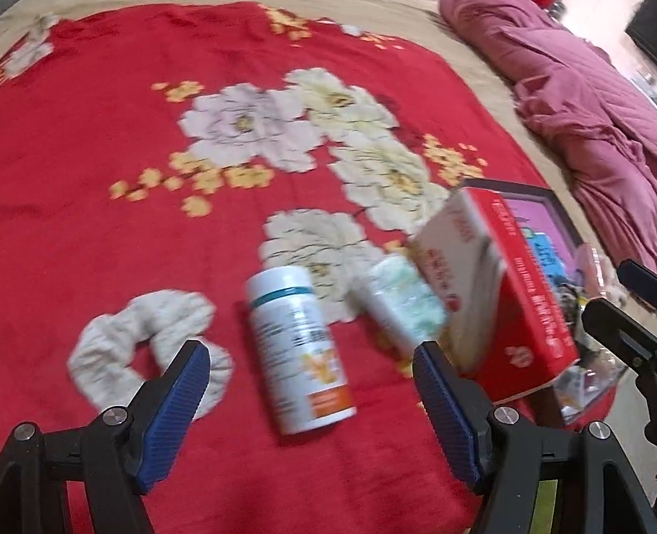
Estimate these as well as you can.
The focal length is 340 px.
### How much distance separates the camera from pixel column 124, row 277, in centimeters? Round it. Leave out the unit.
22

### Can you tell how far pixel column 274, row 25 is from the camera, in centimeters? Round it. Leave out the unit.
46

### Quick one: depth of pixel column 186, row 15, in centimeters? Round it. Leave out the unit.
41

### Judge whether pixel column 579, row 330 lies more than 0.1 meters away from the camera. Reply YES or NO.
YES

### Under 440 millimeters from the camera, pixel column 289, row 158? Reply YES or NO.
YES

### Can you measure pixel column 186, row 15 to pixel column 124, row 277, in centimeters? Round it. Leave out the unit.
47

